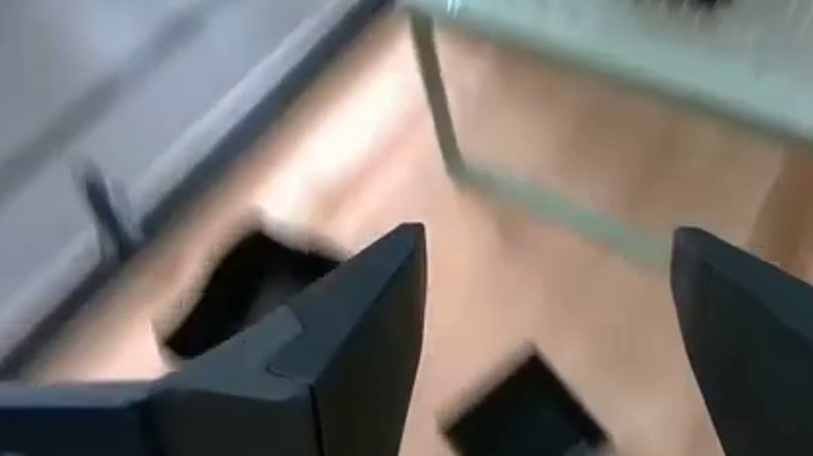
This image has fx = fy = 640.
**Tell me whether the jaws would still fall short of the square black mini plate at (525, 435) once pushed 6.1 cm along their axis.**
yes

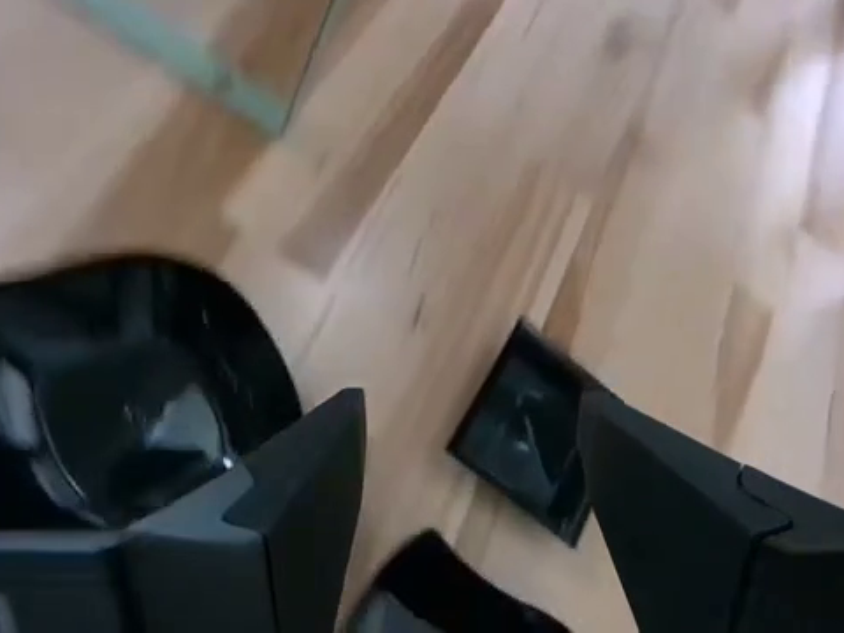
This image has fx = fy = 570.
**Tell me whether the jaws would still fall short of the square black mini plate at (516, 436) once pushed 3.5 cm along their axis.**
yes

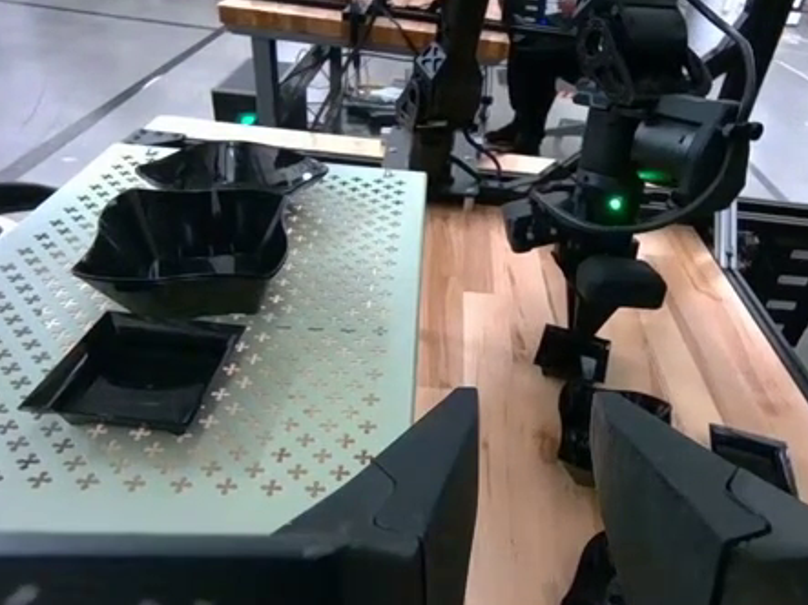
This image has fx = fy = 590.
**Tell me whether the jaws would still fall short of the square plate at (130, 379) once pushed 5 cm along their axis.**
yes

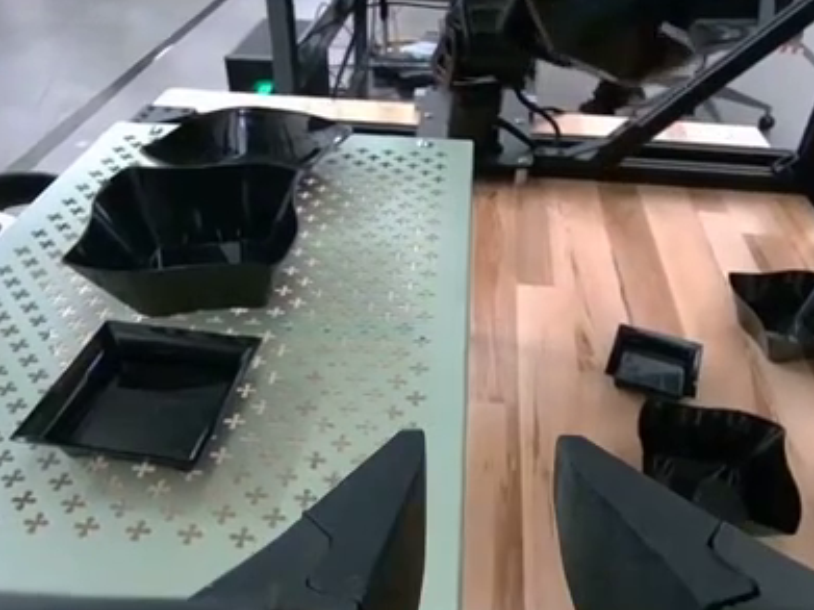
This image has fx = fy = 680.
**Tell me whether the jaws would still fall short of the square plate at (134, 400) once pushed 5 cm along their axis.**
yes

